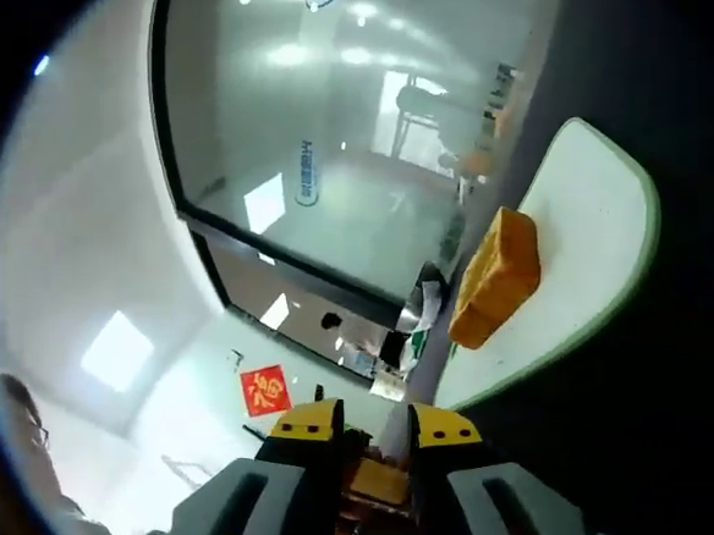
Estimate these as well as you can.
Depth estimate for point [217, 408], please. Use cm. Roughly 148.3cm.
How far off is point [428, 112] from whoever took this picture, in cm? Roughly 51.4cm.
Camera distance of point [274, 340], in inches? Roughly 73.5in.
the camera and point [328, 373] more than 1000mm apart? Yes.
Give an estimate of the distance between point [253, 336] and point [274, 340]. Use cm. Roughly 17.7cm.
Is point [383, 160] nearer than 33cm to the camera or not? No.
